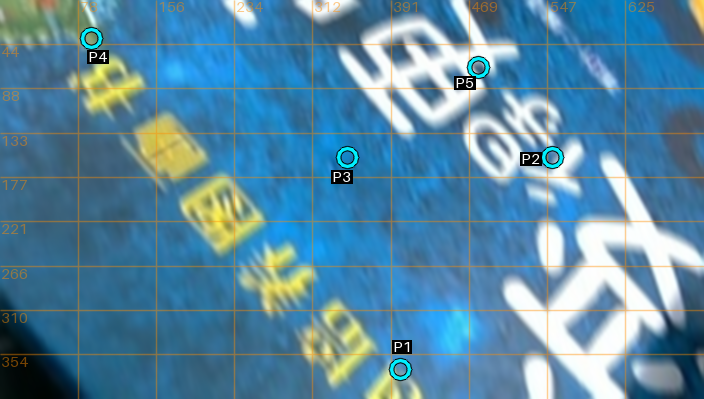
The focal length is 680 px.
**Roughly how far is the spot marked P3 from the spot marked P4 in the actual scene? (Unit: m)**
0.032 m.

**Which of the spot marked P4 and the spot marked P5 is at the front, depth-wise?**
The spot marked P4.

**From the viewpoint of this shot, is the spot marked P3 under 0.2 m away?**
Yes.

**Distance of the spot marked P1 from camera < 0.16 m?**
Yes.

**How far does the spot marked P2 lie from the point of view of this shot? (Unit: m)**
0.094 m.

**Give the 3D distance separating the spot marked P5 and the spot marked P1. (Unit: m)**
0.048 m.

